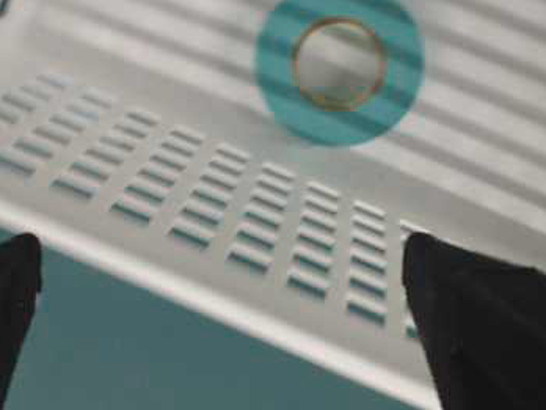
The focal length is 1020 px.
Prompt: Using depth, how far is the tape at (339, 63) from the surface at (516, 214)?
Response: Around 7.7 cm

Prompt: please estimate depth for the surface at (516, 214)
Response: Around 34.4 cm

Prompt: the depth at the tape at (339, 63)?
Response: Around 33.5 cm

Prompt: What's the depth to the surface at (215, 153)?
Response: Around 32.3 cm

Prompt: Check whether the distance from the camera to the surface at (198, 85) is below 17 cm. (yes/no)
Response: No

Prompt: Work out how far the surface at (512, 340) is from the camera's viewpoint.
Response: Around 11.8 cm

